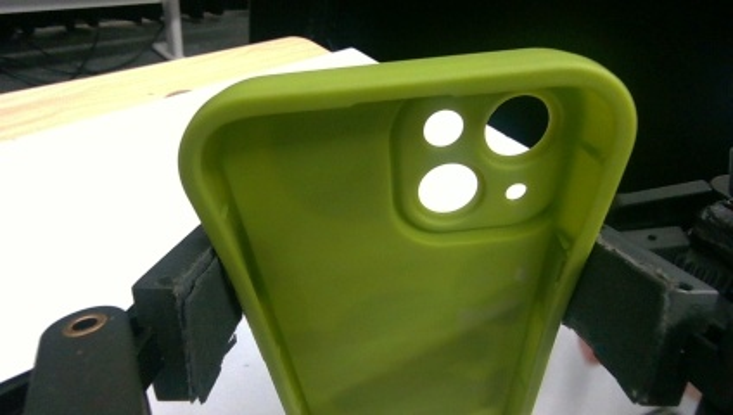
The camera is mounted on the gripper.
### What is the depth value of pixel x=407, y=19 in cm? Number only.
107.3

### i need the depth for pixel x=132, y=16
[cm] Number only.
179.7

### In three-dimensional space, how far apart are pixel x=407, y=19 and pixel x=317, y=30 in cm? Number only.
45.2

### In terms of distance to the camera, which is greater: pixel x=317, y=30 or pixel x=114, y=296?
pixel x=317, y=30

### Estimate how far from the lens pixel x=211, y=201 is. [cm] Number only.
6.5

